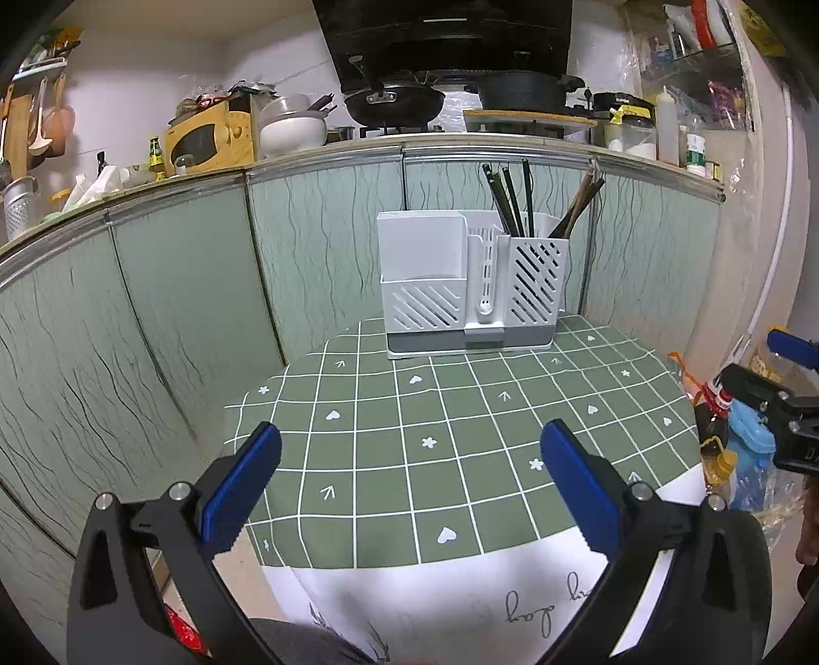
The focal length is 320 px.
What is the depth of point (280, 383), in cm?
37.9
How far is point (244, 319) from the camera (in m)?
0.81
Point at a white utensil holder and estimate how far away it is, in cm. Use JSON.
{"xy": [461, 287], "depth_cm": 37.5}
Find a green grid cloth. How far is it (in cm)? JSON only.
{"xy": [413, 460], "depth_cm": 28.1}
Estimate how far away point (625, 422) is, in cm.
29.1
